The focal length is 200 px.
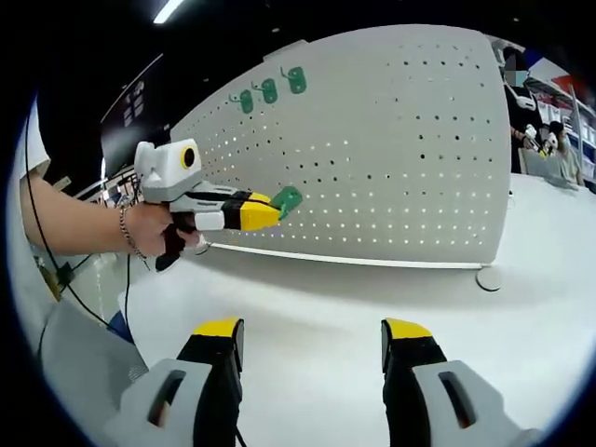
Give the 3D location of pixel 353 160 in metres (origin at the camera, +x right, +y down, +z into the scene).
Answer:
(0.062, -0.096, 0.261)

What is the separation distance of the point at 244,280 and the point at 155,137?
2.163ft

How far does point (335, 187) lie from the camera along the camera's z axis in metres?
0.294

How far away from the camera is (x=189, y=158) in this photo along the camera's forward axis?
0.189 m

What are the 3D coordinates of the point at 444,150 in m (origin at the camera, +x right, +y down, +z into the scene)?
(0.175, -0.101, 0.196)

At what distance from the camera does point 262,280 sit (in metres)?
0.354

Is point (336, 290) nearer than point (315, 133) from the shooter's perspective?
No

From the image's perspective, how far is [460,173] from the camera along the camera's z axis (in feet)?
0.650

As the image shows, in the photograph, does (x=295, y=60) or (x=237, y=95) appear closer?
(x=295, y=60)

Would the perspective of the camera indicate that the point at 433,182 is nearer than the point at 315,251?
Yes

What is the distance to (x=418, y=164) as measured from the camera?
0.729 feet

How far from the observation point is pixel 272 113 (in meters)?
0.274

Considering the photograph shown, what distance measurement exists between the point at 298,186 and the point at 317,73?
18.7 centimetres

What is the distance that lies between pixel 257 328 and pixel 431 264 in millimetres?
291

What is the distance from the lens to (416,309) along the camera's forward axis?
0.219 m

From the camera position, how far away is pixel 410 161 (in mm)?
226

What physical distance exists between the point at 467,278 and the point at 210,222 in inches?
14.44

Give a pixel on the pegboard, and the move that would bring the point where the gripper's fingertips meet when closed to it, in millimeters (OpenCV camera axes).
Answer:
[391,140], offset (97, -171, 96)
